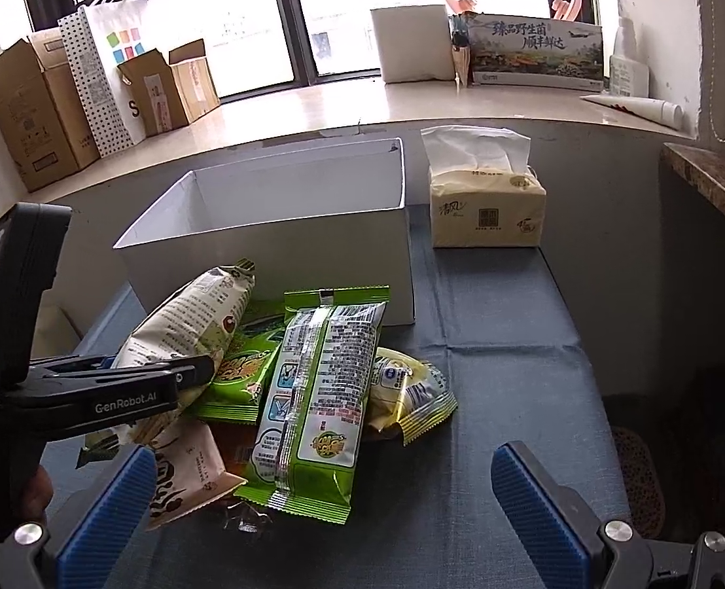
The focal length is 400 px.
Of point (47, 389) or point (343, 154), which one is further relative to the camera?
point (343, 154)

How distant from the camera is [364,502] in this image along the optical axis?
0.800ft

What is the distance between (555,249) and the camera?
0.597m

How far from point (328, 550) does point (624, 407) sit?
901mm

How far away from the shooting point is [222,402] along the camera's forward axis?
248 millimetres

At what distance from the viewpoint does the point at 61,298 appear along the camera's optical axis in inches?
29.81

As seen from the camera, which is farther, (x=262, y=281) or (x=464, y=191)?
(x=464, y=191)

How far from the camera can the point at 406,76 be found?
0.793 meters

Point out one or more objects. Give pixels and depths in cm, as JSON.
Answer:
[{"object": "yellow pack", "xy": [410, 389], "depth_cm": 23.2}, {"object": "tissue box", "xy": [485, 206], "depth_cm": 43.3}, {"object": "long cream snack bag", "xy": [184, 330], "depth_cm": 24.4}, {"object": "green pack", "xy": [322, 389], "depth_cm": 23.4}, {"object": "open white box", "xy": [276, 245], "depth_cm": 33.4}]

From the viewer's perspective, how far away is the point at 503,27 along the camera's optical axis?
2.090 ft

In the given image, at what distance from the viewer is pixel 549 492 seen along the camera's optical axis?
0.265ft

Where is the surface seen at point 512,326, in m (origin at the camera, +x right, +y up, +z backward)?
(0.141, -0.027, -0.359)

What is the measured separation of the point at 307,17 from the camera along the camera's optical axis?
34.85 inches

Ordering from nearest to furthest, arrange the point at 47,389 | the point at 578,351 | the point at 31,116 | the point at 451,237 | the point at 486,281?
the point at 47,389 → the point at 578,351 → the point at 486,281 → the point at 451,237 → the point at 31,116

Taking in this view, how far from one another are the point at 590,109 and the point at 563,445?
56.2 cm

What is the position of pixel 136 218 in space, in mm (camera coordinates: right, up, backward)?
(-394, 142, -622)

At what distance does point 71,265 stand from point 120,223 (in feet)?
0.660

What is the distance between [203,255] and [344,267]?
0.129 meters
